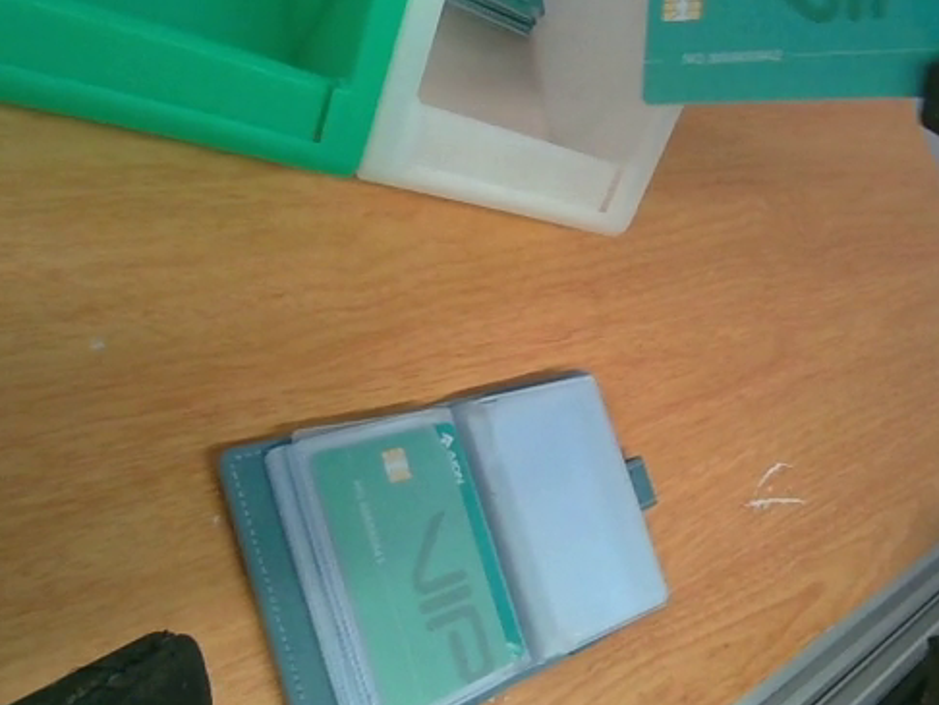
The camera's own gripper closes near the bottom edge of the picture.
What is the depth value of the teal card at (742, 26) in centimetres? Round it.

21 cm

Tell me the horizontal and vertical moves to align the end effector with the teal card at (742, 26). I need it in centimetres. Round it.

Right by 5 cm, up by 8 cm

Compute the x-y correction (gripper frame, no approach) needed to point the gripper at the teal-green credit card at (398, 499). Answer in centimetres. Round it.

Left by 5 cm, down by 6 cm

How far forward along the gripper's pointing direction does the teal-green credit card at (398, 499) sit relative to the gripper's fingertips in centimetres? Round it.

14 cm

